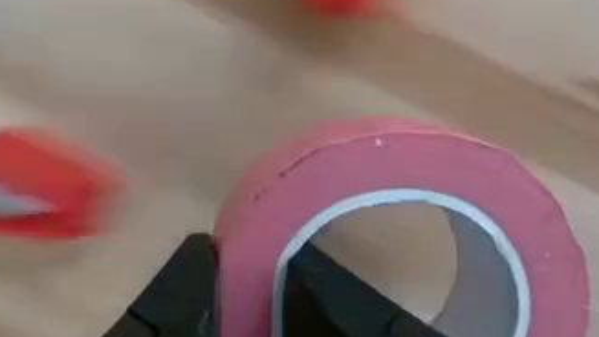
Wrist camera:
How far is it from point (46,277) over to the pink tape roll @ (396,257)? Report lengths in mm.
91

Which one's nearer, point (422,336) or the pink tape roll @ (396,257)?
point (422,336)

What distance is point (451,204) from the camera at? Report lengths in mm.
107

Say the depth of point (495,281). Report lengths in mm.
121

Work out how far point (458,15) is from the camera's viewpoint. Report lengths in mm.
139

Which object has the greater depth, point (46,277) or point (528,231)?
point (46,277)

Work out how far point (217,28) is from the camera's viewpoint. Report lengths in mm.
139

